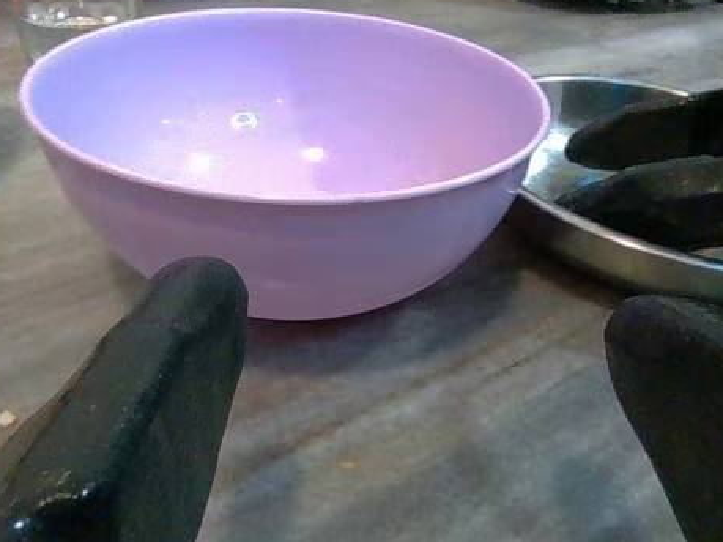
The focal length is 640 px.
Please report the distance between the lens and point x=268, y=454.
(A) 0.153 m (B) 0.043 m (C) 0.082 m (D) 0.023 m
(A) 0.153 m
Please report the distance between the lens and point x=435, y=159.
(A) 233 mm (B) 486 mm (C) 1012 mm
(A) 233 mm
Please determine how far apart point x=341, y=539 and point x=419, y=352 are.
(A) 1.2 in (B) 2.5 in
(B) 2.5 in
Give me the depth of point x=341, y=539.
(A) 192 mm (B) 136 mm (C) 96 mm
(B) 136 mm
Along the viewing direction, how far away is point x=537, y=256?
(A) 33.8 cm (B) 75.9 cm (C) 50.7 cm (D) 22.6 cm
(D) 22.6 cm
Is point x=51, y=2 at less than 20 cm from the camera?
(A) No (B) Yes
(A) No
